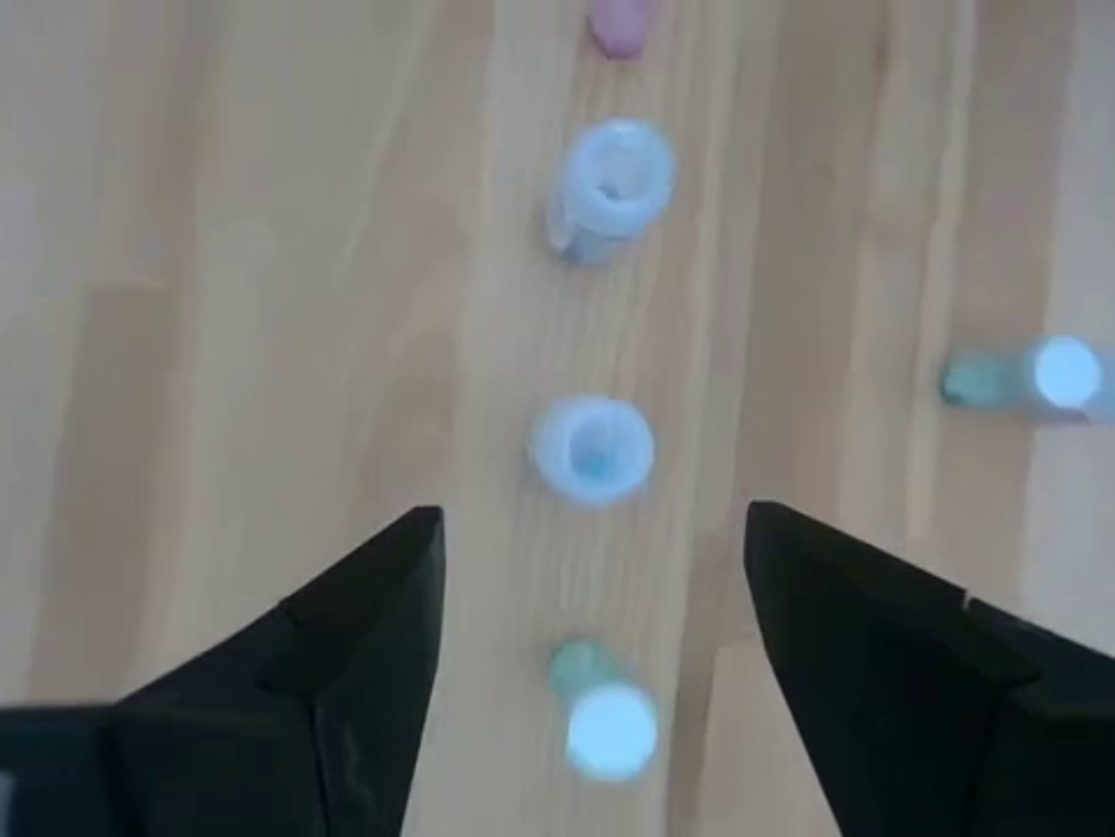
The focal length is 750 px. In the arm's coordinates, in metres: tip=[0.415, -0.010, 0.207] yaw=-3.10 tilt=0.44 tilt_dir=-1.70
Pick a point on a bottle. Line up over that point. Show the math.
Bottle: at (1074, 380)
Going straight down, the gripper lands at: (524, 499)
Offset right in the picture ≈ 0.209 m
Offset up in the picture ≈ 0.045 m
Picture right, in the arm's axes = (cos(yaw), sin(yaw)) = (cos(-3.10), sin(-3.10)) = (-0.999, -0.042)
Picture up, in the arm's axes = (-sin(yaw), cos(yaw)) = (0.042, -0.999)
Move = offset right × picture right + offset up × picture up = 0.209 × (-0.999, -0.042) + 0.045 × (0.042, -0.999) = (-0.207, -0.054) m
New position = tip + move = (0.415, -0.010) + (-0.207, -0.054) = (0.208, -0.064) m
Length of the move = √((-0.207)² + (-0.054)²) = 0.214 m
Lined up already (within 0.02 m)? 0.214 ≥ 0.02, so no
